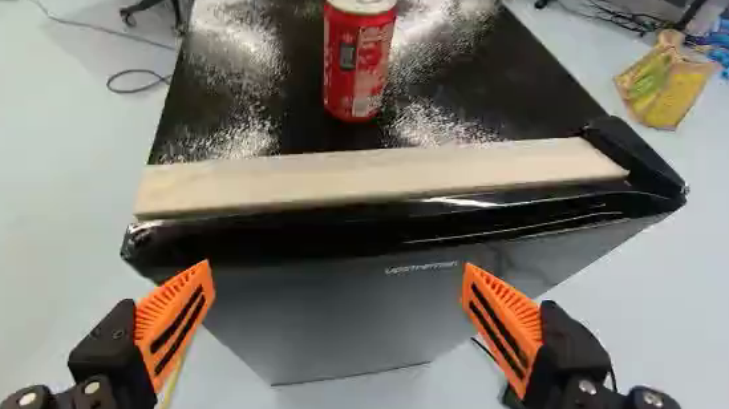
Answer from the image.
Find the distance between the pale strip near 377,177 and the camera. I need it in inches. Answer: That's 10.9 inches.
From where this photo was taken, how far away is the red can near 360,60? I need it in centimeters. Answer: It's about 25.8 centimeters away.
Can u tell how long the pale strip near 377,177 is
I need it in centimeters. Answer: I'd guess 42.8 centimeters.
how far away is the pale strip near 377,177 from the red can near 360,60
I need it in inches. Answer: Estimated: 3.8 inches.
